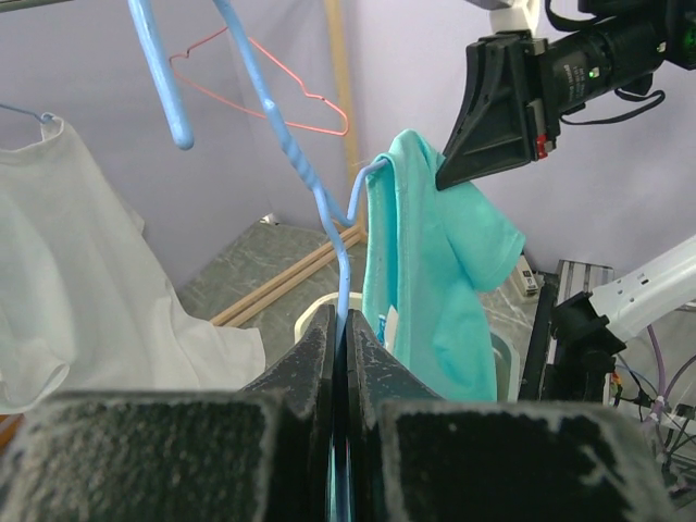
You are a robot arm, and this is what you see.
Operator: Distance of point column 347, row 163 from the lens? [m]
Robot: 0.886 m
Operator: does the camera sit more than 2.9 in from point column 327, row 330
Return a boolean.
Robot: True
